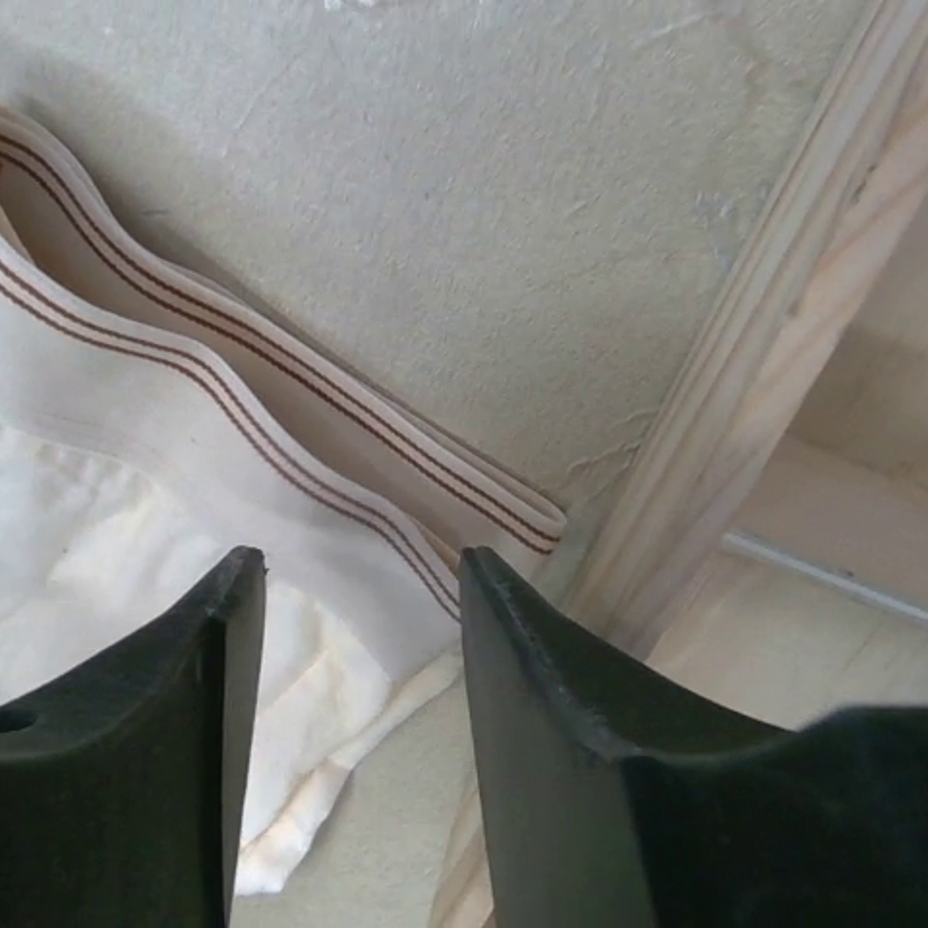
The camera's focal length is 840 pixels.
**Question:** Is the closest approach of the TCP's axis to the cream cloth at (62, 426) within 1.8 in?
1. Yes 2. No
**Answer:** 2.

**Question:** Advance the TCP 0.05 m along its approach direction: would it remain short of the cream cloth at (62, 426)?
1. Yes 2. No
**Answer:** 2.

